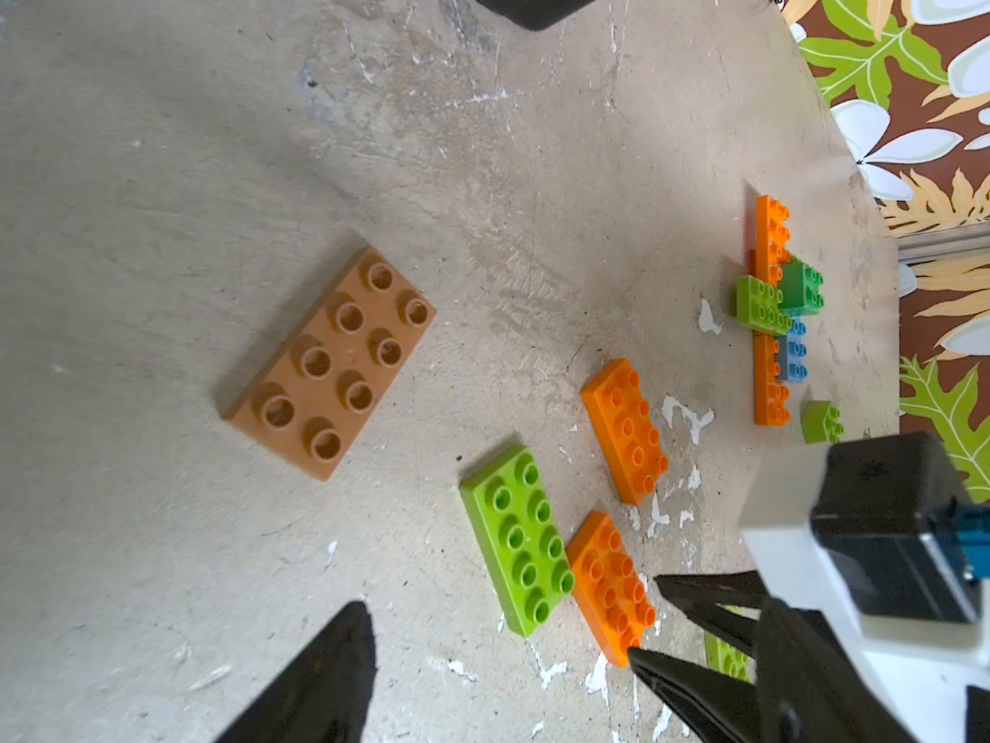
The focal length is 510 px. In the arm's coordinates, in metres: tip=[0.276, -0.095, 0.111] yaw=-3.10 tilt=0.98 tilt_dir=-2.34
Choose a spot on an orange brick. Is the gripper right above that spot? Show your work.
Orange brick: at (610, 593)
Going straight down, the gripper lands at: (338, 543)
Offset right in the image ≈ 0.123 m
Offset up in the image ≈ -0.039 m
Image right, in the arm's axes = (cos(yaw), sin(yaw)) = (cos(-3.10), sin(-3.10)) = (-0.999, -0.042)
Image up, in the arm's axes = (-sin(yaw), cos(yaw)) = (0.042, -0.999)
Move = offset right × image right + offset up × image up = 0.123 × (-0.999, -0.042) + (-0.039) × (0.042, -0.999) = (-0.125, 0.034) m
New position = tip + move = (0.276, -0.095) + (-0.125, 0.034) = (0.151, -0.061) m
Length of the move = √((-0.125)² + 0.034²) = 0.130 m
Lined up (within 0.02 m)? 0.130 ≥ 0.02, so no
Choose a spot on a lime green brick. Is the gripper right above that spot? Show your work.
Lime green brick: at (508, 504)
Going straight down, the gripper lands at: (338, 543)
Offset right in the image ≈ 0.057 m
Offset up in the image ≈ 0.006 m
Image right, in the arm's axes = (cos(yaw), sin(yaw)) = (cos(-3.10), sin(-3.10)) = (-0.999, -0.042)
Image up, in the arm's axes = (-sin(yaw), cos(yaw)) = (0.042, -0.999)
Move = offset right × image right + offset up × image up = 0.057 × (-0.999, -0.042) + 0.006 × (0.042, -0.999) = (-0.057, -0.008) m
New position = tip + move = (0.276, -0.095) + (-0.057, -0.008) = (0.219, -0.103) m
Length of the move = √((-0.057)² + (-0.008)²) = 0.058 m
Lined up (within 0.02 m)? 0.058 ≥ 0.02, so no
